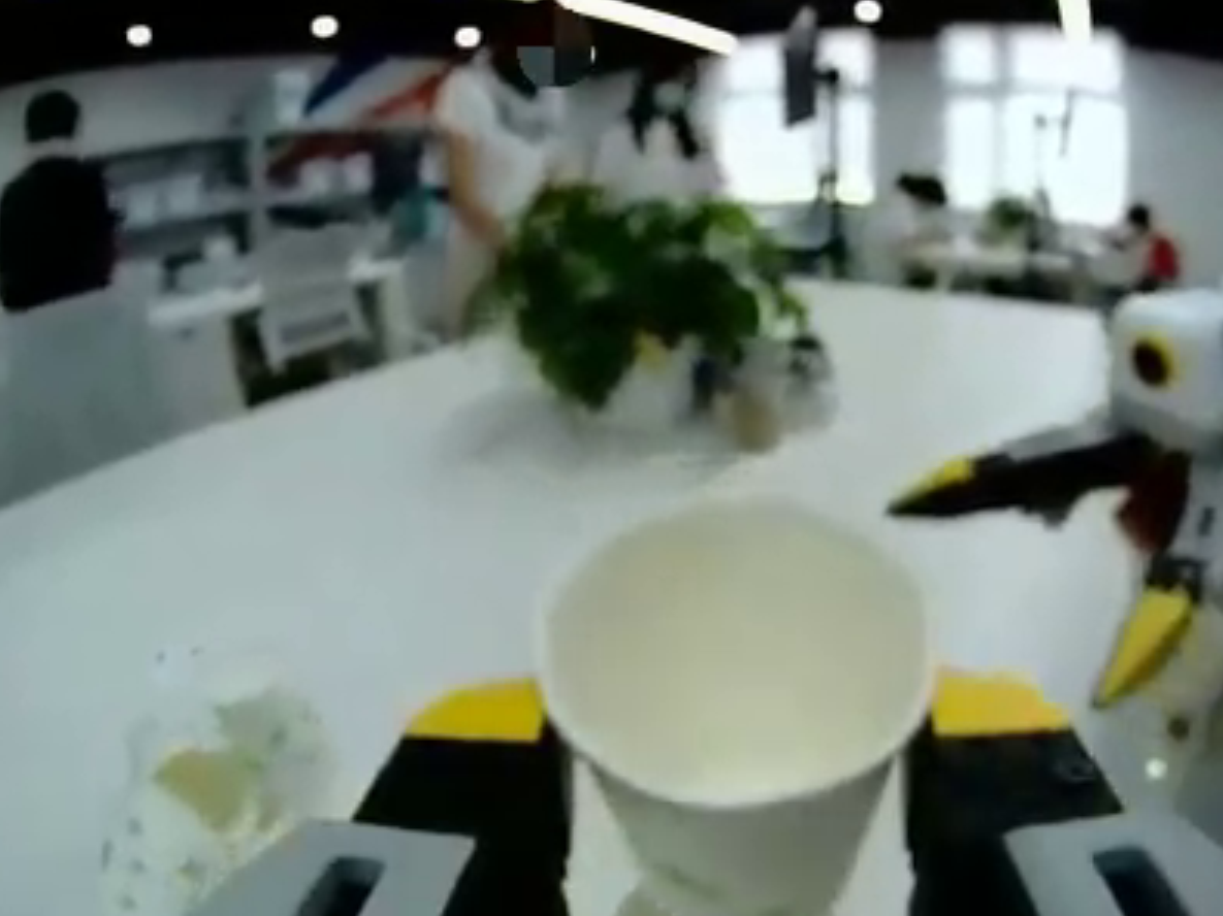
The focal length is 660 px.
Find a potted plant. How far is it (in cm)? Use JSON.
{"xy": [623, 301], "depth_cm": 67.6}
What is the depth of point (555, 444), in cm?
78.8
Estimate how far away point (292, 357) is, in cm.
236.2
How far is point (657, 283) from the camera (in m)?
0.683
